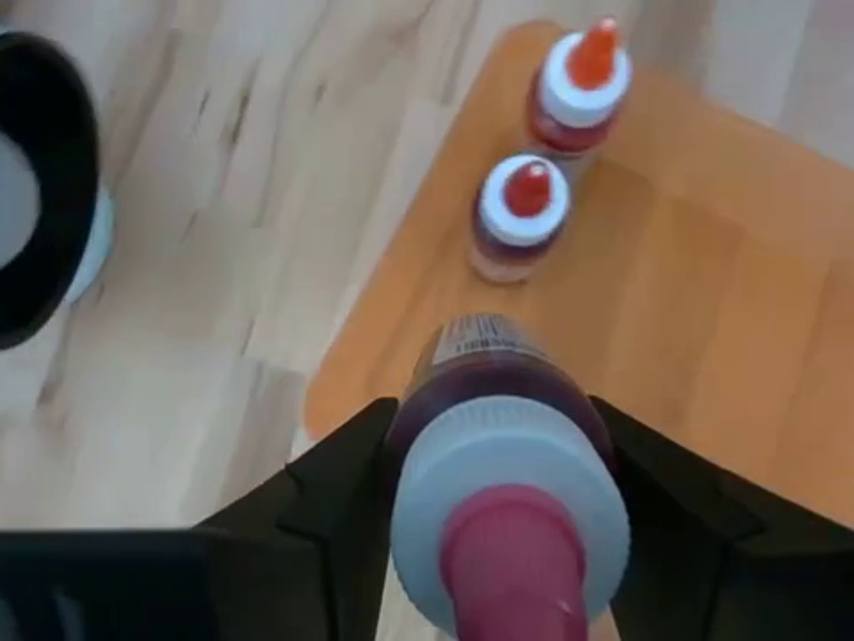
Prompt: Width of the white cap @ (518,230) please. Reply in plain English.
Response: Approximately 29mm.

Prompt: Depth of the red bottle @ (582,81) from the viewer? Reply in plain English.
Response: Approximately 182mm.

Prompt: distance camera the white cap @ (518,230)
Reply in plain English.
Response: It's about 185mm away.

